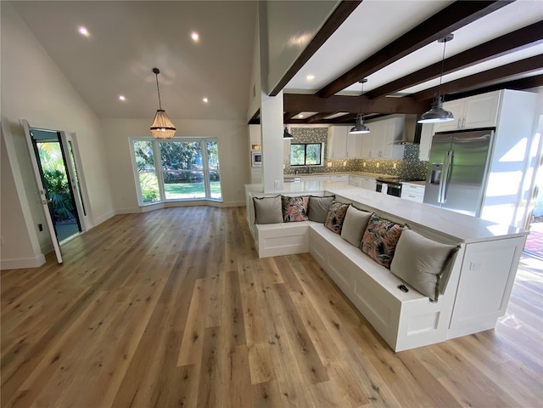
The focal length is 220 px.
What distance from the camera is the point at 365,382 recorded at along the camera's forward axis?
1.56 m

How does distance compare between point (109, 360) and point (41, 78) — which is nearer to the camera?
point (109, 360)

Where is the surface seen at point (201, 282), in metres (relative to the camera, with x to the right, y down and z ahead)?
(-0.89, 1.00, 2.84)

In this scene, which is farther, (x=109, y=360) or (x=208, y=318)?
(x=208, y=318)

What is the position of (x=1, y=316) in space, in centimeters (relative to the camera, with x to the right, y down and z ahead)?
(-274, 114, 227)

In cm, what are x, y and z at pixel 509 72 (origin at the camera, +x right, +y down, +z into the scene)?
(301, -166, 283)

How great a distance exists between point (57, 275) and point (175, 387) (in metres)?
2.69

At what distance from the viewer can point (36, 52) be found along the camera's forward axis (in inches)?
143

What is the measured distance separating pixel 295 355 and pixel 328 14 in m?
2.42

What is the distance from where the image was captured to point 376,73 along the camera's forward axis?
3170mm

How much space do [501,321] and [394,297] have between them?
4.19 ft

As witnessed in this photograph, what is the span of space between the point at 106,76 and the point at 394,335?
6.27 meters

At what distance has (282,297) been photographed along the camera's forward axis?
98.6 inches

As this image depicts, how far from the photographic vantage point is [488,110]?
3291 millimetres

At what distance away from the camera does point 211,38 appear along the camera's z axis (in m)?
3.95

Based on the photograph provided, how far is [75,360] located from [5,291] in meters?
1.90

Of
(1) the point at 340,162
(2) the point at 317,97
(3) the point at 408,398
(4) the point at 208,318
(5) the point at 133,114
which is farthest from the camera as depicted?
(1) the point at 340,162

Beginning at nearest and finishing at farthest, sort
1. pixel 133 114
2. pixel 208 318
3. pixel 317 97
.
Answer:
pixel 208 318 < pixel 317 97 < pixel 133 114

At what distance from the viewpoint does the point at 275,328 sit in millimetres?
2066

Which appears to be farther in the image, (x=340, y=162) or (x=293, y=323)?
(x=340, y=162)

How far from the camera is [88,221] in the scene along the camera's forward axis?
4961 mm

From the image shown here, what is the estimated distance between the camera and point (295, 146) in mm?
7086

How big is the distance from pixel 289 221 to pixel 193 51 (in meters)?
3.61
